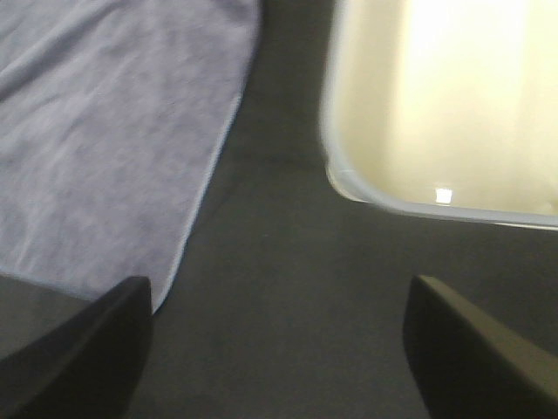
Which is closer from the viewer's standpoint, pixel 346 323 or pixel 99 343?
pixel 99 343

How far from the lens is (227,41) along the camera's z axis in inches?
17.01

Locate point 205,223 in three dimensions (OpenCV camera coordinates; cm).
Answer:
(-7.1, 2.7, 41.7)

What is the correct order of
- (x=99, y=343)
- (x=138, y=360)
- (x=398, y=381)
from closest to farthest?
(x=99, y=343), (x=138, y=360), (x=398, y=381)

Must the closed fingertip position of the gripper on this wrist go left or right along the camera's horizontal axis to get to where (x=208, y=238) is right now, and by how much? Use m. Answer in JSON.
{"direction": "left", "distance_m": 0.067}

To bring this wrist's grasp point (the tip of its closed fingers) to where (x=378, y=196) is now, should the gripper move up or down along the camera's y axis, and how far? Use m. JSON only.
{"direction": "up", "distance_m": 0.030}

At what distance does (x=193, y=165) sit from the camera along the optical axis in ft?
1.39

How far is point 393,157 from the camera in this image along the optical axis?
417 mm

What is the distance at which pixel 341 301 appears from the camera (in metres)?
0.41

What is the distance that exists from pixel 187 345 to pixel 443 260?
25.1cm

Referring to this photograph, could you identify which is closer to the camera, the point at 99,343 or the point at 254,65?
the point at 99,343

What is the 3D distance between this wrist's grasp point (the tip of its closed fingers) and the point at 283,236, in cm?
29.4

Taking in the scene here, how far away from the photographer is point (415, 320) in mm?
114

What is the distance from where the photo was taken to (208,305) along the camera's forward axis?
410 mm

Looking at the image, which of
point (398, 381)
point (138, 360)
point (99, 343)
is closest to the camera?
point (99, 343)

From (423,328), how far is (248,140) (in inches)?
13.07

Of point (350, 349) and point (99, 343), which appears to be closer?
point (99, 343)

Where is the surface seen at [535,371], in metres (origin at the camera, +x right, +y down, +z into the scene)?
(0.043, 0.030, 0.074)

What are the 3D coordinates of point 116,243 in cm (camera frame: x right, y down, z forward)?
(-15.5, 4.7, 41.8)

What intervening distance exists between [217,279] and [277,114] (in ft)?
0.55

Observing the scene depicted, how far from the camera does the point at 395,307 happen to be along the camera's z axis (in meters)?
0.41

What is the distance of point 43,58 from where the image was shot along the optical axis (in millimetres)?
435

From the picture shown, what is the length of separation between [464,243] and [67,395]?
39.4 centimetres

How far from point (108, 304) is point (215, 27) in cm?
38.7

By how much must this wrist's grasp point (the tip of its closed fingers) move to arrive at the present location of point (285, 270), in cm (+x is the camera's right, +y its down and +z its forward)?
(0.6, 4.0, 29.1)

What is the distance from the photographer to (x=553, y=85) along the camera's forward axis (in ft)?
1.37

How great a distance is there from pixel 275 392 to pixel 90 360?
353 mm
